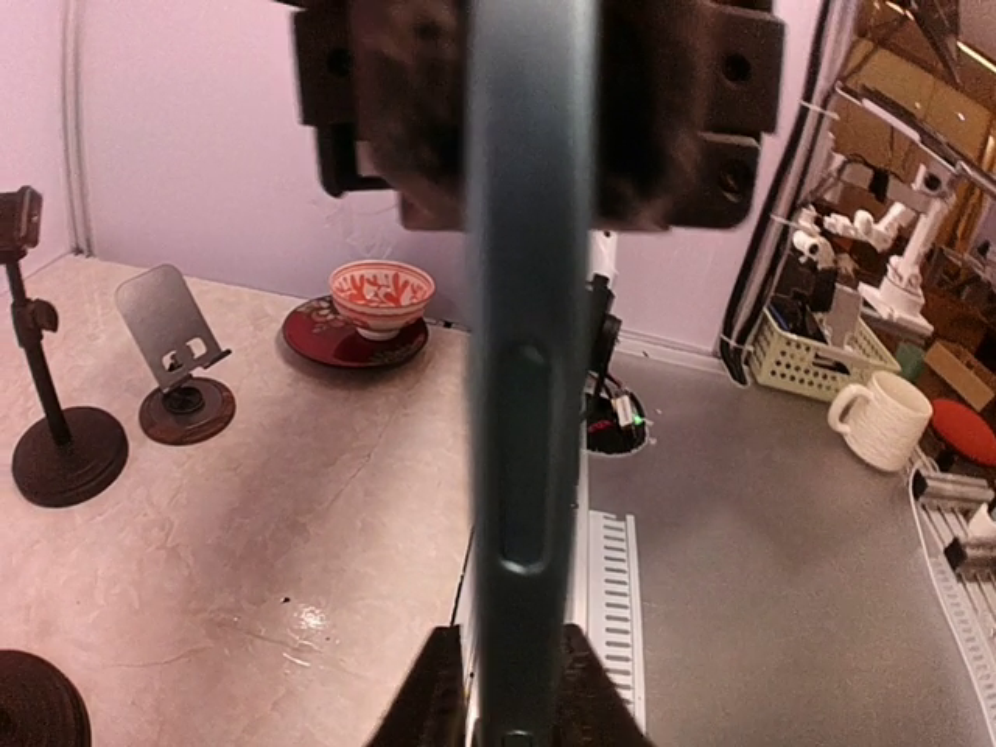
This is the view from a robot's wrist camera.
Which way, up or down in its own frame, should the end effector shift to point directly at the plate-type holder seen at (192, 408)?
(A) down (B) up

(A)

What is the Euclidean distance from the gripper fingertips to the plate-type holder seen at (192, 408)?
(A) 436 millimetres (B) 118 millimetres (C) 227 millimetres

(A)

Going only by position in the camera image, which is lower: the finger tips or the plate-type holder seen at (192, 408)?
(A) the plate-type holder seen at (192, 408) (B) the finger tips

(B)

